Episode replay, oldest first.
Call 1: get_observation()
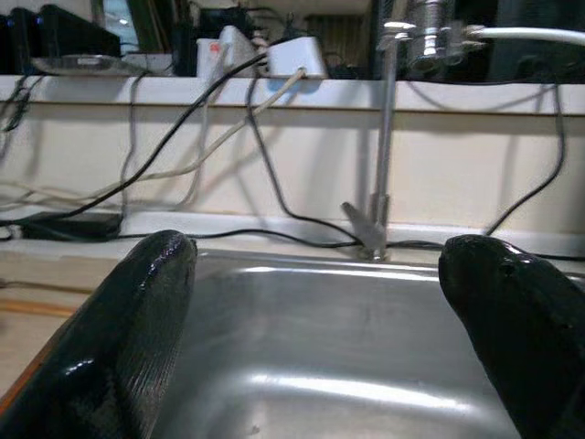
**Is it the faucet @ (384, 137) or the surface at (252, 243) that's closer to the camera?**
The faucet @ (384, 137)

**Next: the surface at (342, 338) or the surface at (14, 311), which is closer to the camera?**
The surface at (14, 311)

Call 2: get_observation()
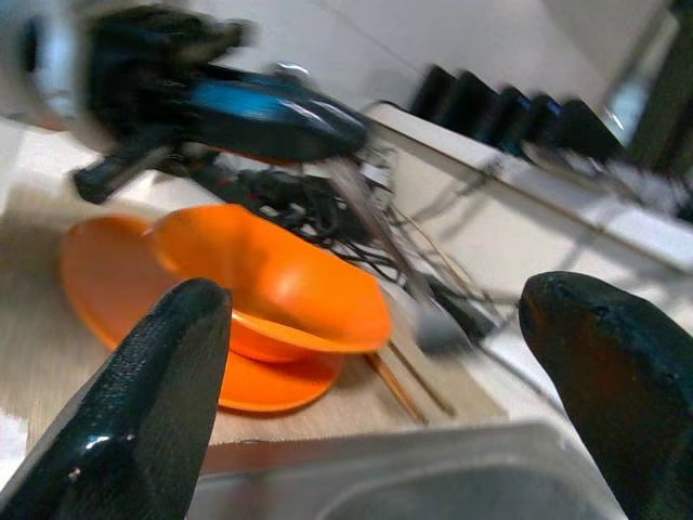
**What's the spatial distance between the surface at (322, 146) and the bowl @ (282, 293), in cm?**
23.9 cm

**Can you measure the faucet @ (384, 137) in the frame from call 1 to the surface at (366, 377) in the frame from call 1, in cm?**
31.6 cm

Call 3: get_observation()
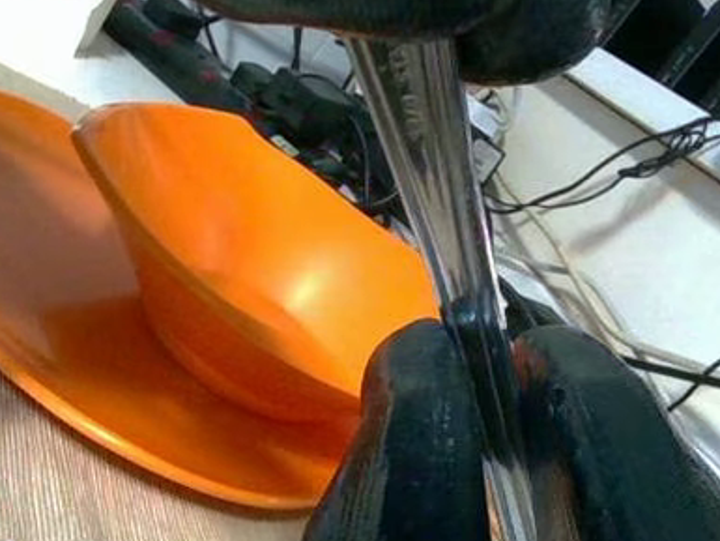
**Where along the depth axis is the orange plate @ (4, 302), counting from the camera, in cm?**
24.1 cm

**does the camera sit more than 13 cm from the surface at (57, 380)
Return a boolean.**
True

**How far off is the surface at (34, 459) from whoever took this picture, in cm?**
20.5 cm

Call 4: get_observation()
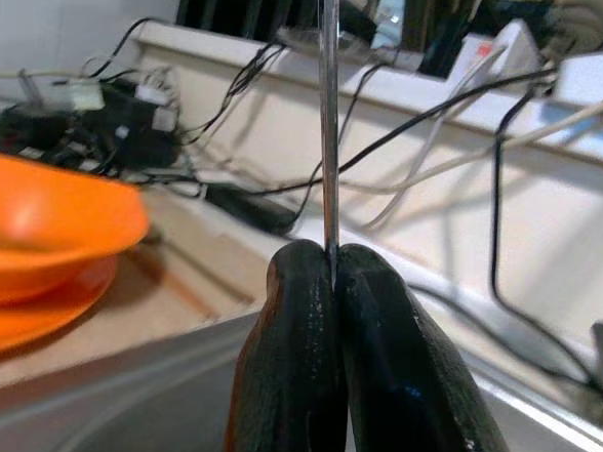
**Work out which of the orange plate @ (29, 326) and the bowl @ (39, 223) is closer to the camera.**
The orange plate

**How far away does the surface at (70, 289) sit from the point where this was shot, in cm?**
28.6 cm

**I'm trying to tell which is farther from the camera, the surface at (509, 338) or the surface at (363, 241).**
The surface at (363, 241)

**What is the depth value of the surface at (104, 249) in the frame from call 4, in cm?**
24.3 cm

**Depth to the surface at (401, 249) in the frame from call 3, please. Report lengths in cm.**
36.7 cm

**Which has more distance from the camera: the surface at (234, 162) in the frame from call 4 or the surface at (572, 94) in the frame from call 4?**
The surface at (234, 162) in the frame from call 4

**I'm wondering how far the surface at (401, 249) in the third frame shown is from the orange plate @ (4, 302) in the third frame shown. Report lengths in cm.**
18.1 cm

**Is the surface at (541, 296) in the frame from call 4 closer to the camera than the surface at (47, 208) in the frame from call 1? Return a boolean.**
True

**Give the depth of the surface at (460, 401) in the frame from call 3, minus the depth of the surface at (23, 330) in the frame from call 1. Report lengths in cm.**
-25.3 cm

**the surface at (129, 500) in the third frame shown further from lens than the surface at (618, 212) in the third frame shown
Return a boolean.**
False

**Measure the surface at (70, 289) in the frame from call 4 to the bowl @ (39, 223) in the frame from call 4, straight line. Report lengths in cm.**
8.0 cm

